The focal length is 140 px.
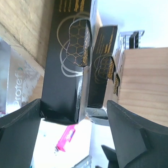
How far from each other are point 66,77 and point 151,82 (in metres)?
0.237

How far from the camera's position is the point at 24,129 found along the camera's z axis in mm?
98

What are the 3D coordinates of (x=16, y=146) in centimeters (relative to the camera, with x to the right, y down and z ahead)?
(-4.3, 3.9, 8.5)

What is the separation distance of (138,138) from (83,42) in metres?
0.102

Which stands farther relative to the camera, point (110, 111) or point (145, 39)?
point (145, 39)

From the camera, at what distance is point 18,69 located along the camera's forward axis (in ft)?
1.072

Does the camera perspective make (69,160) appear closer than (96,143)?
Yes

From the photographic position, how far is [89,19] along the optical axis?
0.146m

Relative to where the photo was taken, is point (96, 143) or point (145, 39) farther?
point (96, 143)

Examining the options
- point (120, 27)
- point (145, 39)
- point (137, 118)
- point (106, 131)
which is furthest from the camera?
point (106, 131)

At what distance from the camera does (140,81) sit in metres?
0.321

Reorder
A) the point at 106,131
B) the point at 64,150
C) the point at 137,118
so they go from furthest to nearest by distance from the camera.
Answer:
the point at 106,131 > the point at 64,150 > the point at 137,118

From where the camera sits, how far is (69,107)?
0.136 m

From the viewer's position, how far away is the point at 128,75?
1.113 feet

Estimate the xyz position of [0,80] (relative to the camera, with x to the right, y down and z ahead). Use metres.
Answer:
(-0.195, -0.009, 0.315)

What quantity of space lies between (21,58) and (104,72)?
0.690 feet

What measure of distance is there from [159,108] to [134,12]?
0.469m

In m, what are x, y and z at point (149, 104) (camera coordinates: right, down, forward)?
(0.131, 0.042, 0.290)

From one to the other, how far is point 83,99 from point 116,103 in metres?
0.037

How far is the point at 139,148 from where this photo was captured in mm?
75

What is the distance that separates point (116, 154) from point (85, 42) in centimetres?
10.7

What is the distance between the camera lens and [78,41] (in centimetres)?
14.4

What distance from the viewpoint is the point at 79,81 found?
0.454 feet
